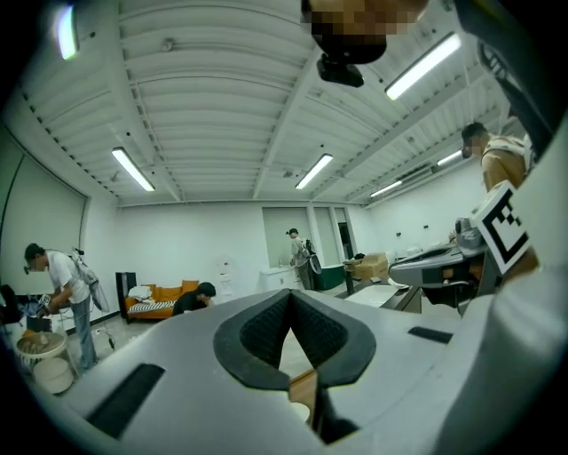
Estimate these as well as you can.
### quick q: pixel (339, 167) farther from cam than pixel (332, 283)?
No

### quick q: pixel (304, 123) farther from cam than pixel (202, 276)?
No

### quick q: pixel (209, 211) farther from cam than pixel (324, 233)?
No

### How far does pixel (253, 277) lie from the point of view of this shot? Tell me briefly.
3.08 m.

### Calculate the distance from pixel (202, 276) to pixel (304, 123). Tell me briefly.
Approximately 3.52 m.

